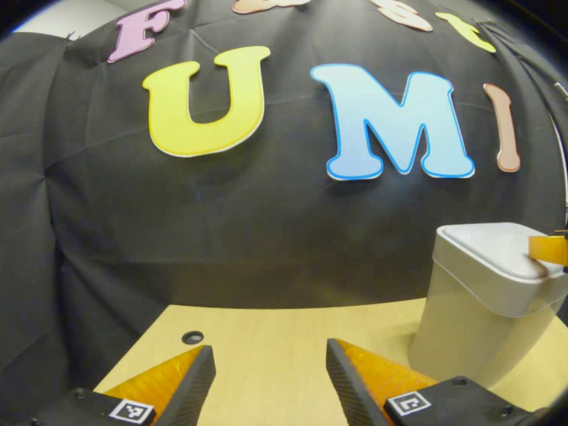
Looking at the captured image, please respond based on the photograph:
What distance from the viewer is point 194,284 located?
583 millimetres

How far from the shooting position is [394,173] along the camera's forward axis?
0.515m

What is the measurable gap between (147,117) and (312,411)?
2.681 ft

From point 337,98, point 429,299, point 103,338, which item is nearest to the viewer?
point 429,299

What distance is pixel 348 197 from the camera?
534 millimetres

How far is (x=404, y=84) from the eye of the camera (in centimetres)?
48.6

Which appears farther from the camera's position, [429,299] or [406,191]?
[406,191]

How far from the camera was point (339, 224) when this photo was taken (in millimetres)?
544

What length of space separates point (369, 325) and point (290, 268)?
0.253 m

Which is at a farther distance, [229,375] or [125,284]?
[125,284]

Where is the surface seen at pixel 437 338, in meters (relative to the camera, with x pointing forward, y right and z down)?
(0.292, 0.263, 0.222)

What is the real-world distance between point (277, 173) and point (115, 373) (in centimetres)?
64.0

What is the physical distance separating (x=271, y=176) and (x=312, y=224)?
155 millimetres

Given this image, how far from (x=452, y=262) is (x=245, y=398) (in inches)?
16.95

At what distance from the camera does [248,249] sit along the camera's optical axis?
22.10 inches

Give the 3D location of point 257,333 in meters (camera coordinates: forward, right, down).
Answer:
(0.510, -0.059, 0.324)

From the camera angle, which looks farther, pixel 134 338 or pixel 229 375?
pixel 134 338

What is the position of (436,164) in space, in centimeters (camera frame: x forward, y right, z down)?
(49.2, 36.4, -14.1)

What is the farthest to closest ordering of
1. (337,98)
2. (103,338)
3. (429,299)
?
1. (103,338)
2. (337,98)
3. (429,299)

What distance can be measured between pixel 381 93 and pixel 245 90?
321mm

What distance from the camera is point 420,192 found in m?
0.510

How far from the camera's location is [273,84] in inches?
20.23

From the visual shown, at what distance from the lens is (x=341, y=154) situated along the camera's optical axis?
1.694 feet
